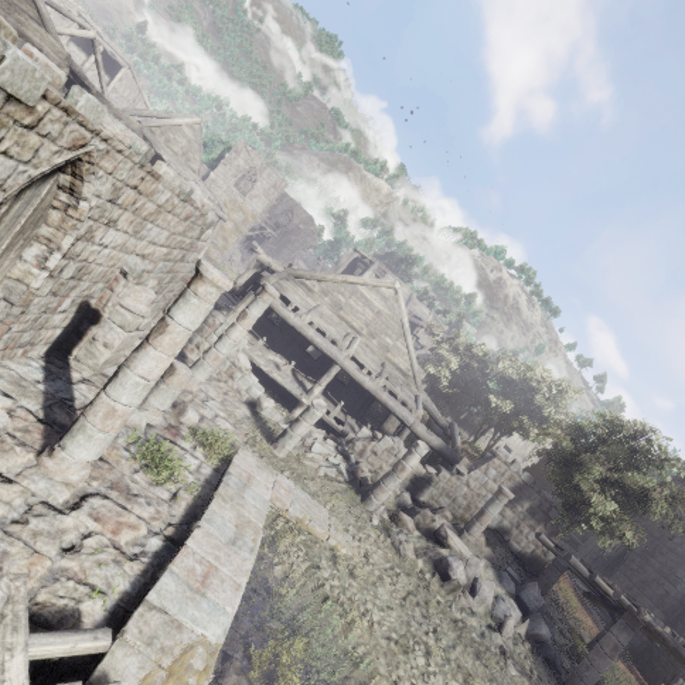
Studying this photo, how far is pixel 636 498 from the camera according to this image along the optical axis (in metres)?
17.8

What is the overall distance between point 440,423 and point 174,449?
14.2 metres

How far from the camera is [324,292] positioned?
21536mm

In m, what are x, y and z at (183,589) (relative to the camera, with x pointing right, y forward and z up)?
(-2.22, 6.48, -3.51)

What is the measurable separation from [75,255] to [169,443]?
4.42 metres

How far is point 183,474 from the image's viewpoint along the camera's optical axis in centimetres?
981

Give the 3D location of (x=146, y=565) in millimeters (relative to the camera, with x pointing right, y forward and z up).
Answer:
(-2873, 6859, -3325)

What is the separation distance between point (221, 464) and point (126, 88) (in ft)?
170

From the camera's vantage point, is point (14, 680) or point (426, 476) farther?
point (426, 476)

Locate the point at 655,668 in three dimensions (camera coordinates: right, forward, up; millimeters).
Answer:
(14196, 18636, -14786)

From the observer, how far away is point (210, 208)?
12402 mm

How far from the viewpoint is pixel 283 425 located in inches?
670

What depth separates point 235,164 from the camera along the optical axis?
1911 inches

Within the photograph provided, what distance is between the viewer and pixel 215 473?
35.8 ft

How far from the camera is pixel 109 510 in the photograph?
735 cm

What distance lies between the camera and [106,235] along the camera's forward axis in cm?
910

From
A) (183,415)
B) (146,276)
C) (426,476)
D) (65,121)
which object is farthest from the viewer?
(426,476)

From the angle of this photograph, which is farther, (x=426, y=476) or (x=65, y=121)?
(x=426, y=476)

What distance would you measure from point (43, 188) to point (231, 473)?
6.58 m

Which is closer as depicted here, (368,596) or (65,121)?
(65,121)

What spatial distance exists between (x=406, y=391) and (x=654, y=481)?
414 inches

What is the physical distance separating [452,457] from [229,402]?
987 centimetres

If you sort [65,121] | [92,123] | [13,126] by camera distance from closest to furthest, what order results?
[13,126], [65,121], [92,123]
